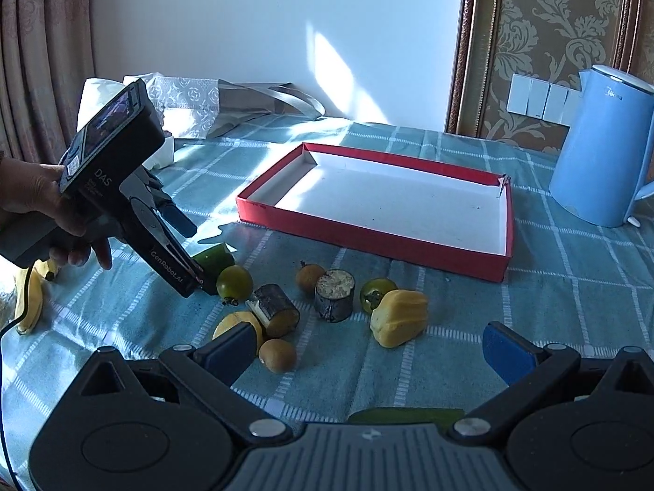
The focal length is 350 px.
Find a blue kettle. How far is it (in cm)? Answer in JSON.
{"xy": [603, 162], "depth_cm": 41.9}
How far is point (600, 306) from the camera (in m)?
0.324
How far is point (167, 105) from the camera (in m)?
0.586
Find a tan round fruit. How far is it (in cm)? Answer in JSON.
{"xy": [276, 353], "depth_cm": 24.6}
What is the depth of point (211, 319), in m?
0.289
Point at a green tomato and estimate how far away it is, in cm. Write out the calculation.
Location: (374, 289)
Edge pixels: (361, 305), (388, 279)
Apparent size = sqrt((388 - 361)**2 + (305 - 279)**2) = 37 px
True size ~ 3.3 cm
Depth = focal length * true size / apparent size = 350 * 3.3 / 37 = 31.2 cm
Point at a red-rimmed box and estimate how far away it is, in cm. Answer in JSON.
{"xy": [447, 218], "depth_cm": 43.1}
